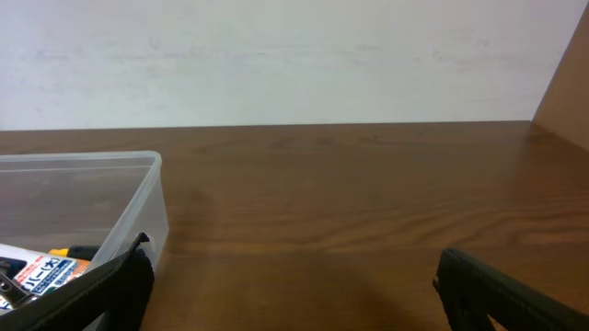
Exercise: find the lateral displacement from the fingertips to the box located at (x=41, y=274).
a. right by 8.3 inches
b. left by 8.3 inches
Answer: b
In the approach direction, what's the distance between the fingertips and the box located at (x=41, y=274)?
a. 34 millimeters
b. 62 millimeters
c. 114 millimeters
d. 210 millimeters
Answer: c
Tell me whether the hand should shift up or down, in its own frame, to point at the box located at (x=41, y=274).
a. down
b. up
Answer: a
